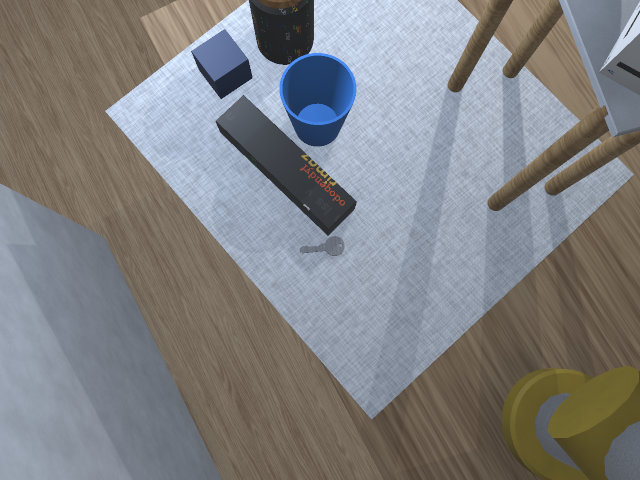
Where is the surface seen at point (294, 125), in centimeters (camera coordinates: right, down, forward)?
(-2.8, -12.7, 63.3)

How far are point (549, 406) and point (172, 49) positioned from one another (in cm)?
59.8

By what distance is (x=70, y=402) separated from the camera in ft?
2.531

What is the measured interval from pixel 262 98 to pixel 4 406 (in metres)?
0.453

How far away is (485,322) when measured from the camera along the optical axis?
2.138 feet

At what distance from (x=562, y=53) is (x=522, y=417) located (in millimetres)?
445

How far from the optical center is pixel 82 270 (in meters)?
1.103

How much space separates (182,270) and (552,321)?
0.940m

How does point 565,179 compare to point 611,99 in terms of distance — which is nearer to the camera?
point 611,99

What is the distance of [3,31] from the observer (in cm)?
148.7

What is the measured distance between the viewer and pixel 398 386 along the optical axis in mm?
636

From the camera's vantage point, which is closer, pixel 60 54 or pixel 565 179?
pixel 565 179

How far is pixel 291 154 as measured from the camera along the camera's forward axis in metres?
0.645

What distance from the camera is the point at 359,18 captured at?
2.357ft

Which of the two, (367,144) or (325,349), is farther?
(367,144)

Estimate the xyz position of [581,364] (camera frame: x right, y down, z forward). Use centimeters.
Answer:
(29.6, 14.1, 64.4)

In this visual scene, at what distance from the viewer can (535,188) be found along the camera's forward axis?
0.680 meters
